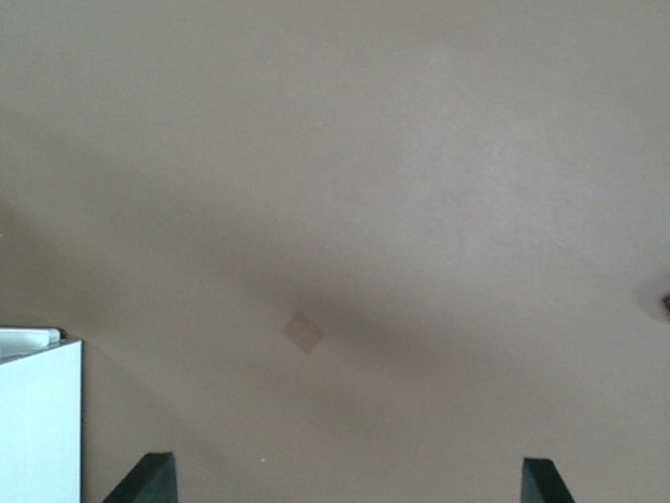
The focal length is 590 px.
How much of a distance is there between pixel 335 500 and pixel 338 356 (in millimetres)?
124

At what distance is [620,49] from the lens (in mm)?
439

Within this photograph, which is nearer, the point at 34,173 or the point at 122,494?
the point at 122,494

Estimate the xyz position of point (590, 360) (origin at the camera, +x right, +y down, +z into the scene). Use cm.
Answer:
(20.5, 8.8, 45.4)

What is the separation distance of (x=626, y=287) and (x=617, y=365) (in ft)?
0.207

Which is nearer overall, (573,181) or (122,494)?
(122,494)

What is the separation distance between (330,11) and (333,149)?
11.0cm

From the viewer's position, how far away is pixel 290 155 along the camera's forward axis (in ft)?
1.594

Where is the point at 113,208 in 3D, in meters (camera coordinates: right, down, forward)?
(-0.185, -0.036, 0.513)

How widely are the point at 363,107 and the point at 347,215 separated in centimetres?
8.8

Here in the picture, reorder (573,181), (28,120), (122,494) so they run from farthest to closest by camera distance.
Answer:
(28,120)
(573,181)
(122,494)

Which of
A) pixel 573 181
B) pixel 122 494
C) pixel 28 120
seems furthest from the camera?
pixel 28 120

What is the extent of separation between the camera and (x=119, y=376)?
520 millimetres

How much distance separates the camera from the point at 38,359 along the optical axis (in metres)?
0.462

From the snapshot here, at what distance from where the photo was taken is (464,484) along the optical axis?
0.476 meters

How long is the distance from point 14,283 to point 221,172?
206 mm

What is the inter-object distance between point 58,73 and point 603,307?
489 mm

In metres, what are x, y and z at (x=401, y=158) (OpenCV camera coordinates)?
(0.054, -0.074, 0.471)

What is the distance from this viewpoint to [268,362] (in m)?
0.498

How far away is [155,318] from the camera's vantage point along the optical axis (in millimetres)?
512

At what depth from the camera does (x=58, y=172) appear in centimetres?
51.9

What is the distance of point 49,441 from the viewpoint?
18.99 inches
